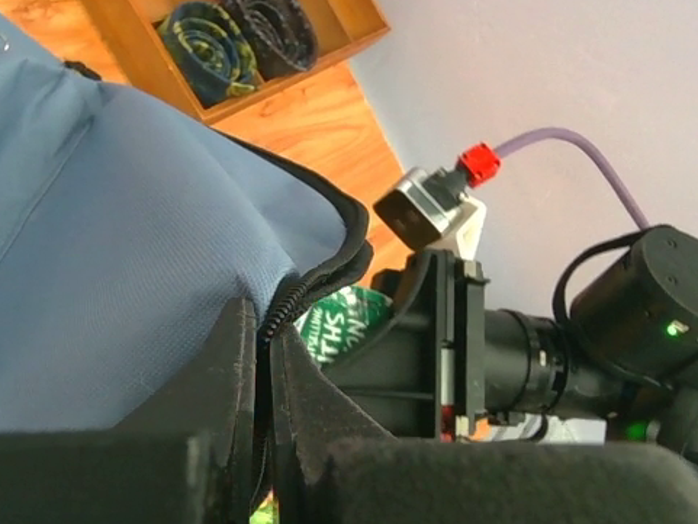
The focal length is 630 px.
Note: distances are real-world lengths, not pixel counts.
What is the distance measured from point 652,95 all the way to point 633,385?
0.42 m

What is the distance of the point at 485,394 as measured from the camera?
34.4 cm

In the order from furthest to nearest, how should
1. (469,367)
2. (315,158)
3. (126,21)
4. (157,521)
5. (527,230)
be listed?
(527,230) → (315,158) → (126,21) → (469,367) → (157,521)

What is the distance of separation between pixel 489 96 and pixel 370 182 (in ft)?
0.57

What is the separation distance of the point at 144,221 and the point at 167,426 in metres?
0.09

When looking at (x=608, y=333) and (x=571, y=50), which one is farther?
(x=571, y=50)

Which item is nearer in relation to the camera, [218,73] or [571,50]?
[218,73]

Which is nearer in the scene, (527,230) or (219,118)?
(219,118)

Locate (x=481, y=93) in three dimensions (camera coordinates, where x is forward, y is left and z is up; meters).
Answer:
(0.749, -0.151, 0.196)

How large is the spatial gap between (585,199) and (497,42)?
20.2 centimetres

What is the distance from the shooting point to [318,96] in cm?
68.7

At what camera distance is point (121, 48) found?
1.600 feet

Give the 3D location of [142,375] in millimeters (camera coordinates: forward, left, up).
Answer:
(141, 48, -26)

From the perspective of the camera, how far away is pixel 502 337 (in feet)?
1.13

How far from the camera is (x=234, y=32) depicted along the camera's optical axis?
20.68 inches

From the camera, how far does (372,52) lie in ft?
2.61

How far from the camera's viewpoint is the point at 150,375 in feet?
0.46

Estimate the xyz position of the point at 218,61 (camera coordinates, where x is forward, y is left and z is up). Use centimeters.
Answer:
(50.8, 10.9, 16.6)

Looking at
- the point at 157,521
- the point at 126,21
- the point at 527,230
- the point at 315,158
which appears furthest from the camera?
the point at 527,230

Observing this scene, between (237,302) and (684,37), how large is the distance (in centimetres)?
64.4

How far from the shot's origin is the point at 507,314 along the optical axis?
1.179 feet

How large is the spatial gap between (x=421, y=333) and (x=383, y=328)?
2.2 cm

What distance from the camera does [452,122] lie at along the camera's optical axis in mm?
779
